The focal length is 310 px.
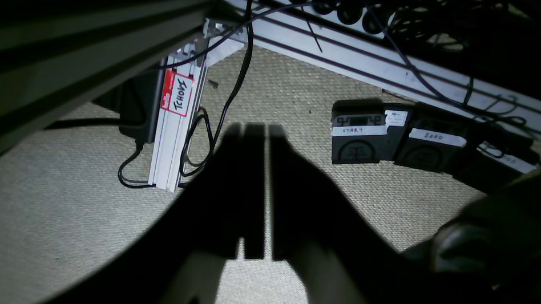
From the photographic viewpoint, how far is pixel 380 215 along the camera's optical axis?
719mm

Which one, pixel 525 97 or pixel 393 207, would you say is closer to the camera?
pixel 525 97

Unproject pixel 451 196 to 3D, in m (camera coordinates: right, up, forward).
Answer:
(0.389, -0.096, 0.677)

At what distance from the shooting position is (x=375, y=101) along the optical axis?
58.2 cm

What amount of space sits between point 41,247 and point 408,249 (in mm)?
994

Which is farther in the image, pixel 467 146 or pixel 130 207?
pixel 130 207

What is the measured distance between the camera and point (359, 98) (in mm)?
586

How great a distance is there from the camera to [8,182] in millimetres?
761

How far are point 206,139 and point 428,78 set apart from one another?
41.6cm

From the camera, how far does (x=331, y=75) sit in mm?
567

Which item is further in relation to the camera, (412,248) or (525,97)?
(412,248)

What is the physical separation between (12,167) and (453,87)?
960 mm

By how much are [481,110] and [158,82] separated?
0.547 meters

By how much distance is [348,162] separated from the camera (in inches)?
25.00

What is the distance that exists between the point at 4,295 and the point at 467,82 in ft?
4.627

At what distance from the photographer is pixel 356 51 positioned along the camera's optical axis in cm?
51.5

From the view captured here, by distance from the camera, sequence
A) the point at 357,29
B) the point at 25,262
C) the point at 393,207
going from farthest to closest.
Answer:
1. the point at 25,262
2. the point at 393,207
3. the point at 357,29

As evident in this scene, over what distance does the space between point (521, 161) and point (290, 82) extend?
0.445 meters

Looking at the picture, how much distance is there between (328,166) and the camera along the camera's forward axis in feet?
2.182

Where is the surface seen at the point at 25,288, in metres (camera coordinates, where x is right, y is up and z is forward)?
(-0.784, -0.438, 0.956)

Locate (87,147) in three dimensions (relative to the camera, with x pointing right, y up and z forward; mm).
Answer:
(-409, 10, 689)

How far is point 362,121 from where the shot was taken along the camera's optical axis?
0.575 meters

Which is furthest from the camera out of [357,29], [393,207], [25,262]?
[25,262]
